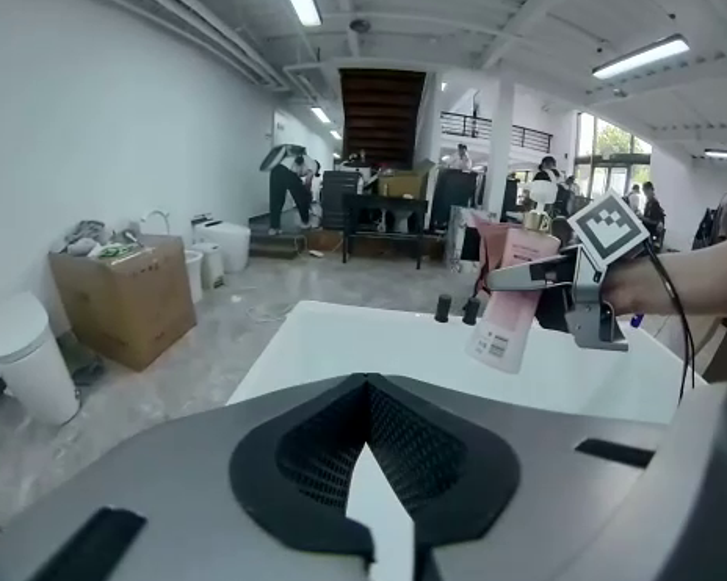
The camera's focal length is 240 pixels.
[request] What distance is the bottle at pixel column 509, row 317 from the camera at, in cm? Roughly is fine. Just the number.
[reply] 29
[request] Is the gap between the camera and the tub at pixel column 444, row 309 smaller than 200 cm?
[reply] yes
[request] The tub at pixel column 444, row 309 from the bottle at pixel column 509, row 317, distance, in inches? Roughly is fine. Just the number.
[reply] 20
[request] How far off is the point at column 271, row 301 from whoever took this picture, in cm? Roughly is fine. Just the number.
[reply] 198
